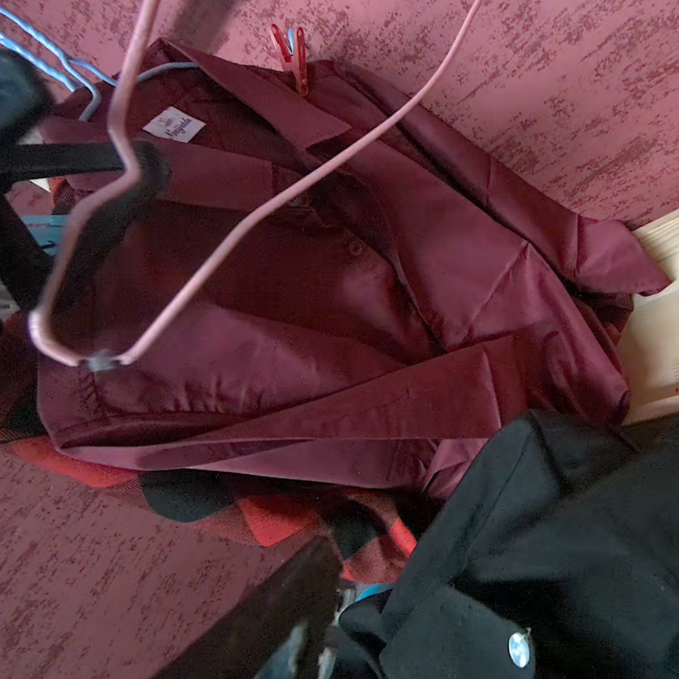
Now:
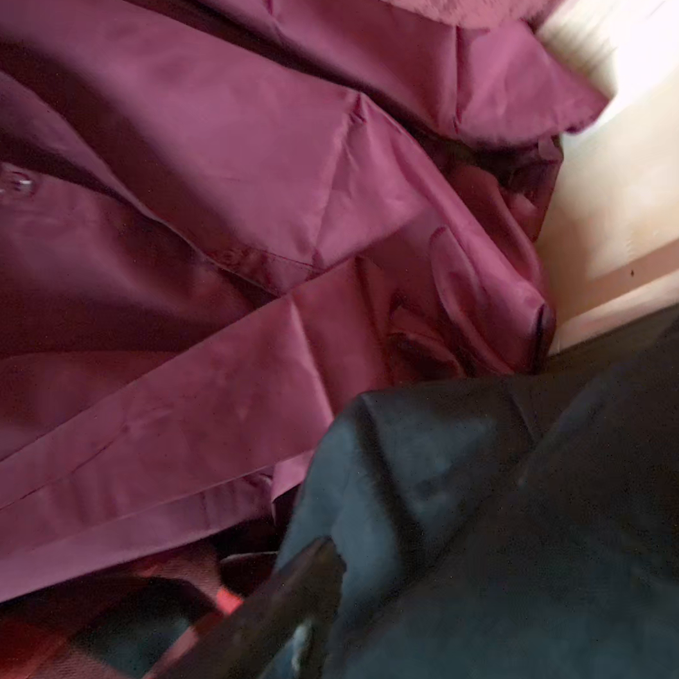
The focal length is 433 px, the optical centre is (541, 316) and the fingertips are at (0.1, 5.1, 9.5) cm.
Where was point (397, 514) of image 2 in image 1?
[556, 473]
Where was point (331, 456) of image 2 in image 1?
[507, 439]
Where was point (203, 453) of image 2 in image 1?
[439, 418]
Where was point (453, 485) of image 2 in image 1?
[586, 464]
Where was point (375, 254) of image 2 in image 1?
[519, 337]
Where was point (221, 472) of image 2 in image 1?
[445, 432]
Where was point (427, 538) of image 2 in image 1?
[575, 487]
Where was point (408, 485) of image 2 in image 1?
[560, 461]
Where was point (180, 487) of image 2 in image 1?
[427, 432]
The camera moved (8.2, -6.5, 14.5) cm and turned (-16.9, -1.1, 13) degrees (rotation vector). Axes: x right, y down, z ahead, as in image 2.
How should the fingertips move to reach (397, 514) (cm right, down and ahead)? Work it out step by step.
Same point in image 1: (556, 473)
Lens distortion: small
Corrected for the turn = (556, 473) rotated by (16.9, 1.1, -13) degrees = (582, 332)
Disparity in x = 582 - 397 = 185 px
Pixels from centre = 582 - 541 = 41 px
Depth = (focal length * move right - pixels from centre * move ahead) / disparity = (433 * 8.2 - 41 * 14.5) / 185 = (3550.6 - 594.5) / 185 = 2956.1 / 185 = 16.0 cm
Right of the camera ~ -5.3 cm
Down from the camera ~ 6.9 cm
From the fingertips = (right, down, depth) - fingertips = (-5.3, 6.9, 16.0) - (0.1, 5.1, 9.5) = (-5.4, 1.8, 6.5) cm
Between the fingers? no
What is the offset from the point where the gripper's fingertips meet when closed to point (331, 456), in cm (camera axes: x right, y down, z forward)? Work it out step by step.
Same point in image 1: (507, 439)
Lens distortion: small
Corrected for the turn = (507, 439) rotated by (16.9, 1.1, -13) degrees = (530, 312)
Disparity in x = 530 - 331 = 199 px
Pixels from centre = 530 - 541 = -11 px
Depth = (focal length * move right - pixels from centre * move ahead) / disparity = (433 * 8.2 - (-11) * 14.5) / 199 = (3550.6 - (-159.5)) / 199 = 3710.1 / 199 = 18.6 cm
Right of the camera ~ -9.0 cm
Down from the camera ~ 5.6 cm
From the fingertips = (right, down, depth) - fingertips = (-9.0, 5.6, 18.6) - (0.1, 5.1, 9.5) = (-9.1, 0.5, 9.1) cm
Between the fingers? no
